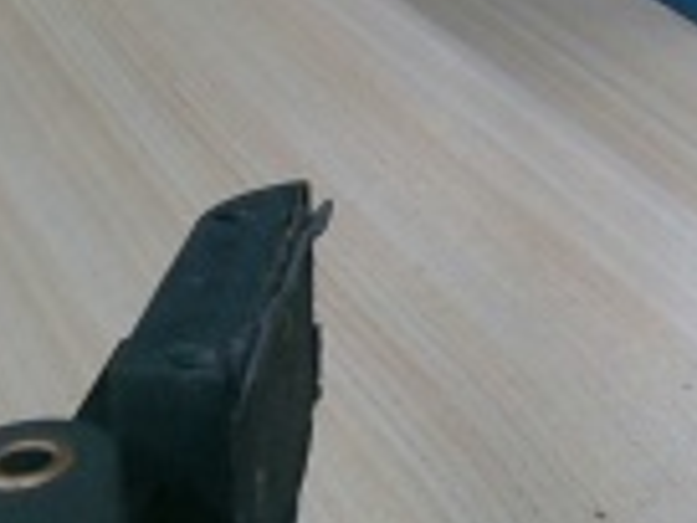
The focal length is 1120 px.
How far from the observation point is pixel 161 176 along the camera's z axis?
0.822 feet

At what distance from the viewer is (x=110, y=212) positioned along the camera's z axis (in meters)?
0.248

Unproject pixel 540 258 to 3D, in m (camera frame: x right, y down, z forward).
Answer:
(0.037, -0.001, 0.211)

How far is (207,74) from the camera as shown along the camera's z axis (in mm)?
269

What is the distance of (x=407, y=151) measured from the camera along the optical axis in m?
0.237

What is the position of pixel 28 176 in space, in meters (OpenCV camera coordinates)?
(-0.073, -0.020, 0.261)

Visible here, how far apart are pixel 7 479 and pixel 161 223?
173mm

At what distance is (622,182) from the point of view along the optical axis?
218mm

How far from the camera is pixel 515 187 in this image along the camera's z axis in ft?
0.735

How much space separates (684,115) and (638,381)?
0.211 ft

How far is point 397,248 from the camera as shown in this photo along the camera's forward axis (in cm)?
22.2

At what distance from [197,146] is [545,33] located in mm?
83

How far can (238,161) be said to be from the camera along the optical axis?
9.75 inches

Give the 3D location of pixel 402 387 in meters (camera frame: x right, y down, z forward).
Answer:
(0.010, 0.022, 0.202)

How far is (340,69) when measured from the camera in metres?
0.259

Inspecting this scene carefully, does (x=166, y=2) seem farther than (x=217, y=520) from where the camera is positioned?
Yes

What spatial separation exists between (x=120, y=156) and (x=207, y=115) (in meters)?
0.022

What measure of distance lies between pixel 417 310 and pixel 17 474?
0.143 metres

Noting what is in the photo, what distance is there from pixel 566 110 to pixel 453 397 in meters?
0.072
